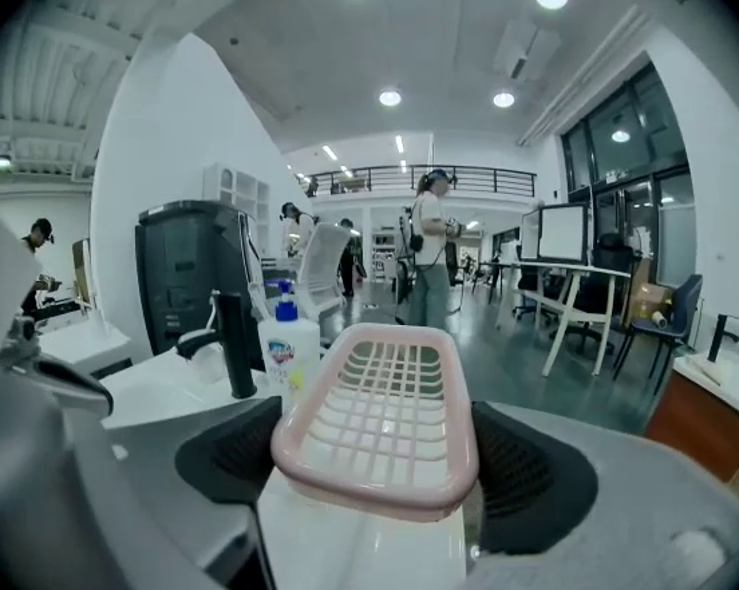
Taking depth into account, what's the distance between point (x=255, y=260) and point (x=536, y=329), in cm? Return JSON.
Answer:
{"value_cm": 275.4}
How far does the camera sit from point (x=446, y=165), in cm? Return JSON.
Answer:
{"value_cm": 496.0}
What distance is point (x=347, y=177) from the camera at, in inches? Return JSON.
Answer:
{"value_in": 227.0}
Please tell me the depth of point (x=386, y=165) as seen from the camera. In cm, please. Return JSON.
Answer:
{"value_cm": 555.6}
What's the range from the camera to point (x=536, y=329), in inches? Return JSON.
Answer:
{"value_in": 72.6}
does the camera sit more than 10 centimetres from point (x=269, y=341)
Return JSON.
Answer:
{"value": true}
